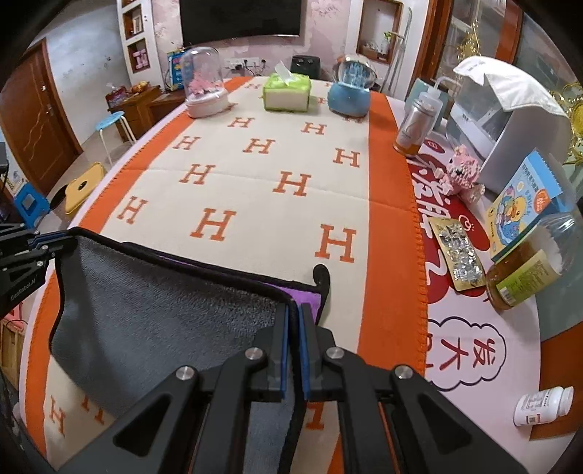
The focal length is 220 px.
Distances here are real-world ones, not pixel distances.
| range the spot at pixel column 393, row 317 to the spot at pixel column 464, row 369 | 4.7 in |
| z offset the spot at pixel column 464, row 369 from the spot at pixel column 214, row 323 | 1.4 in |
| sensor-to-spot at pixel column 257, row 250 distance | 9.5 in |
| the spot at pixel column 313, row 387 range from camera | 2.5 in |
